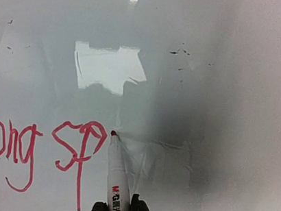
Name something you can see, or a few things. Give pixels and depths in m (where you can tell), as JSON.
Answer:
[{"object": "marker", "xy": [113, 165]}, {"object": "whiteboard", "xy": [212, 64], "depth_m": 0.129}]

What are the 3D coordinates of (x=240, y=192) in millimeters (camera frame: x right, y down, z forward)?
(72, 62, 151)

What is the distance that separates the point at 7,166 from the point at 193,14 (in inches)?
6.93

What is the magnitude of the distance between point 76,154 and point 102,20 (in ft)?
0.29

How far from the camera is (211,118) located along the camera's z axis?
0.14m

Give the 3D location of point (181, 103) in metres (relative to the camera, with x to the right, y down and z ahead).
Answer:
(0.024, -0.001, 0.137)

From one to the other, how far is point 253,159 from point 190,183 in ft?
0.15

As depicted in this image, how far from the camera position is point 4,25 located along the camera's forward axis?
0.439 ft

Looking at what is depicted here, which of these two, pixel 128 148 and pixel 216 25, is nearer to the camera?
pixel 216 25

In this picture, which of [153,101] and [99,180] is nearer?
[153,101]

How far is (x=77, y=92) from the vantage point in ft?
0.47

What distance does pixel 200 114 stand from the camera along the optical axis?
138 millimetres

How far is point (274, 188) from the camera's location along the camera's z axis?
148 millimetres

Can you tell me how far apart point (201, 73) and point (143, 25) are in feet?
0.14

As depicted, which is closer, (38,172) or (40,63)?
(40,63)

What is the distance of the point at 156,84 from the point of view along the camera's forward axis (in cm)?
13.6

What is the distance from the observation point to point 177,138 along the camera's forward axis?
5.66 inches

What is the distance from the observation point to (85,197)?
16.6 cm
